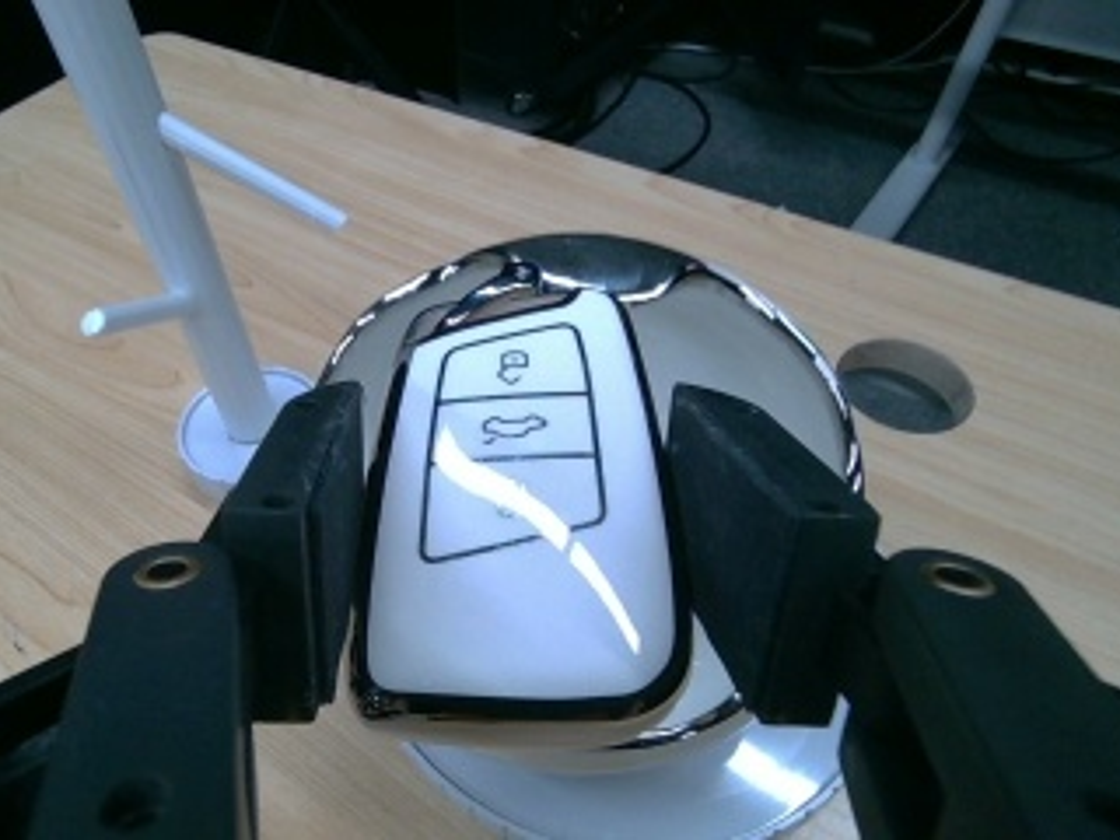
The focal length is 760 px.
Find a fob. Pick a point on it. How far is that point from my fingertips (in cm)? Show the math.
Where the fingertips would meet: at (514, 463), depth: about 11.2 cm
Fob: at (523, 628), depth: about 8.7 cm
Forward = object depth - fingertip depth = 8.7 - 11.2 = -2.5 cm
Right of the fingertips: about -0.1 cm
Down from the fingertips: about 1.7 cm
Straight-line distance = sqrt(forward^2 + right^2 + down^2) = sqrt((-2.5)^2 + (-0.1)^2 + 1.7^2) = 3.0 cm
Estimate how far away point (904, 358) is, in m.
0.312
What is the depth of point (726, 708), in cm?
15.2
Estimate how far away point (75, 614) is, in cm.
26.3
